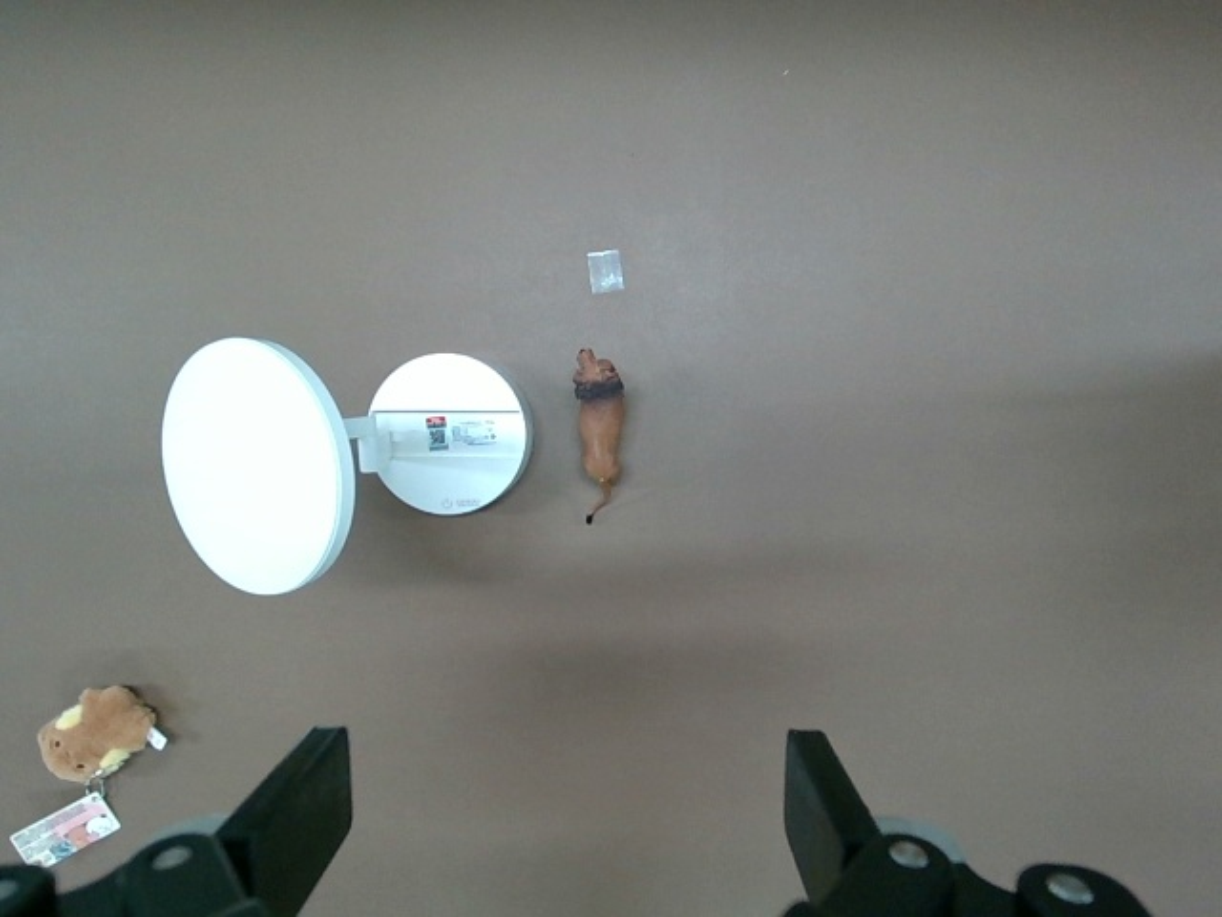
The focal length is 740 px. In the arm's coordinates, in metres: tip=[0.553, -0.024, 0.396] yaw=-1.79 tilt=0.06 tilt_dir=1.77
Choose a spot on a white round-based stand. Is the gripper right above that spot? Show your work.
White round-based stand: pixel (256, 438)
Going straight down, the gripper lands at: (631, 489)
Offset right in the image ≈ -0.157 m
Offset up in the image ≈ 0.060 m
Image right, in the arm's axes = (cos(yaw), sin(yaw)) = (cos(-1.79), sin(-1.79)) = (-0.217, -0.976)
Image up, in the arm's axes = (-sin(yaw), cos(yaw)) = (0.976, -0.217)
Move = offset right · image right + offset up · image up = -0.157 · (-0.217, -0.976) + 0.060 · (0.976, -0.217) = (0.093, 0.140) m
Target = tip + move = (0.553, -0.024) + (0.093, 0.140) = (0.646, 0.116) m
Length of the move = √(0.093² + 0.140²) = 0.168 m
Lined up (within 0.02 m)? 0.168 ≥ 0.02, so no
